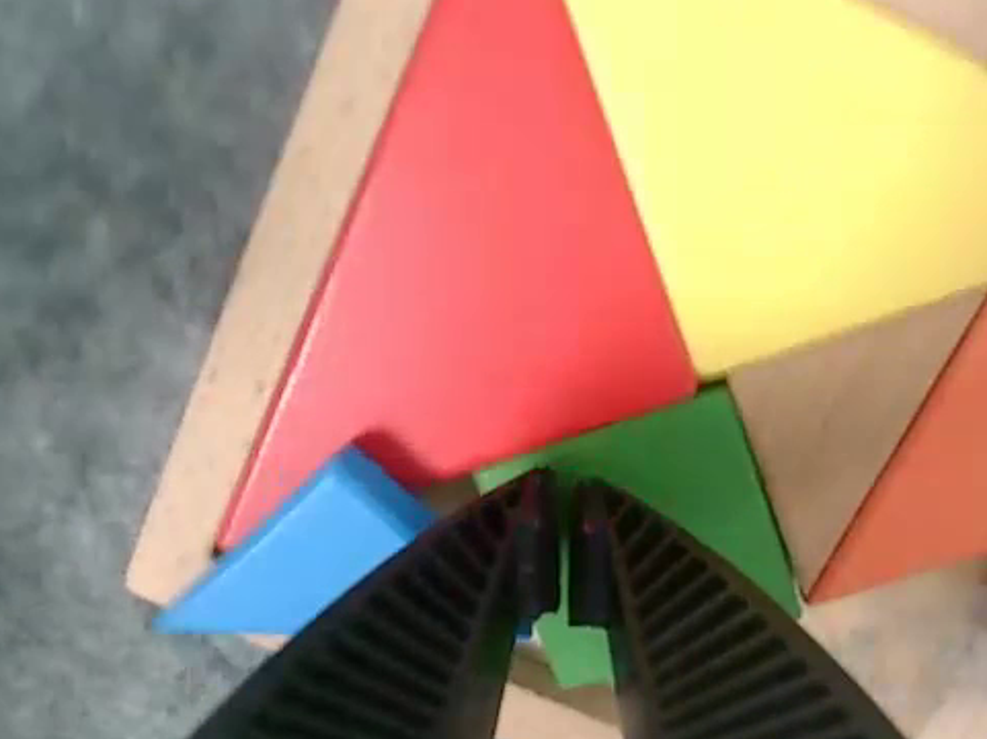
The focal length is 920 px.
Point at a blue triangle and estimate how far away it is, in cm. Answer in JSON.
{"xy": [349, 518], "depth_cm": 11.9}
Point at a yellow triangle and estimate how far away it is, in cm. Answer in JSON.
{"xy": [838, 171], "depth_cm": 11.4}
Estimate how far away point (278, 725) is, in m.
0.083
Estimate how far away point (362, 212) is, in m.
0.115
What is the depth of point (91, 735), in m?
0.143
